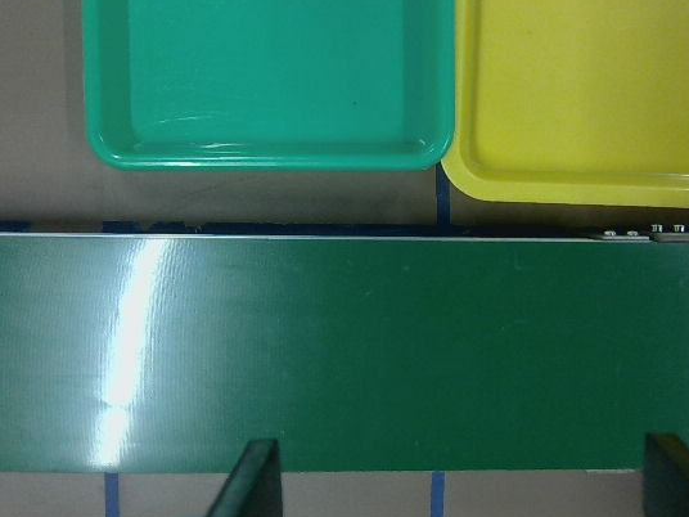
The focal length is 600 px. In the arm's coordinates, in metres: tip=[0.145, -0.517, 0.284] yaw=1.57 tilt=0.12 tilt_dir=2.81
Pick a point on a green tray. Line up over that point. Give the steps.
Green tray: at (250, 46)
Going straight down, the gripper lands at: (421, 327)
Error right in the picture ~ -0.114 m
Error up in the picture ~ 0.193 m
Picture right, in the arm's axes = (cos(yaw), sin(yaw)) = (cos(1.57), sin(1.57)) = (0.001, 1.000)
Picture up, in the arm's axes = (-sin(yaw), cos(yaw)) = (-1.000, 0.001)
Move = error right * picture right + error up * picture up = -0.114 * (0.001, 1.000) + 0.193 * (-1.000, 0.001) = (-0.193, -0.114) m
Goal = tip + move = (0.145, -0.517) + (-0.193, -0.114) = (-0.048, -0.631) m
Distance to move = sqrt((-0.193)**2 + (-0.114)**2) = 0.224 m
Already lined up (within 0.02 m)? 0.224 >= 0.02, so no
